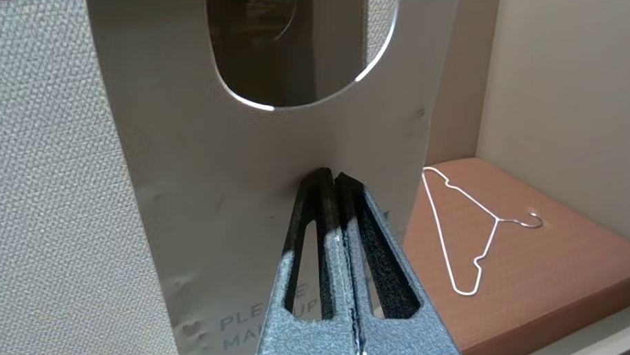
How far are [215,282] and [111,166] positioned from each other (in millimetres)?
54

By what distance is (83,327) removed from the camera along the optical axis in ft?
0.539

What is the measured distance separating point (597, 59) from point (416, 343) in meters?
0.859

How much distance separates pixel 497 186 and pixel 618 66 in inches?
11.70

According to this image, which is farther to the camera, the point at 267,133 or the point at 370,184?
the point at 370,184

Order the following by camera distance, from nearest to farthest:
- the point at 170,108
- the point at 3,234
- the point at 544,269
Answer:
the point at 170,108, the point at 3,234, the point at 544,269

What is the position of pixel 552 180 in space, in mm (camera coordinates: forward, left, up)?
(903, -465, -7)

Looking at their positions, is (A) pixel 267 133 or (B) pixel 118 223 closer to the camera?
(A) pixel 267 133

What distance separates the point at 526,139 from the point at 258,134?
3.064 feet

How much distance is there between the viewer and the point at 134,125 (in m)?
0.102

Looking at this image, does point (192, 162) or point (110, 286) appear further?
point (110, 286)

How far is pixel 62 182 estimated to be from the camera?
144mm

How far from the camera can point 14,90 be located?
0.426 feet

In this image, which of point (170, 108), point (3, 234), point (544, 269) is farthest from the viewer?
point (544, 269)

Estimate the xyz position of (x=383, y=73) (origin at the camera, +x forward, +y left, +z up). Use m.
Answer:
(0.127, -0.019, 0.029)

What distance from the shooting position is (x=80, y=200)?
14.9cm

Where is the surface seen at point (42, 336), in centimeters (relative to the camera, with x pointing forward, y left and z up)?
(15.7, 10.1, -5.8)

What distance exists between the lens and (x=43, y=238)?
0.147m

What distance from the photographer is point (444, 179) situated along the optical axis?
969mm

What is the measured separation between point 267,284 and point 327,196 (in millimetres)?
49

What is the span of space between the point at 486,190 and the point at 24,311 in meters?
0.894

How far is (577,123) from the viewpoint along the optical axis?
0.830 meters

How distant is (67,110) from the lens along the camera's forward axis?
0.138 m
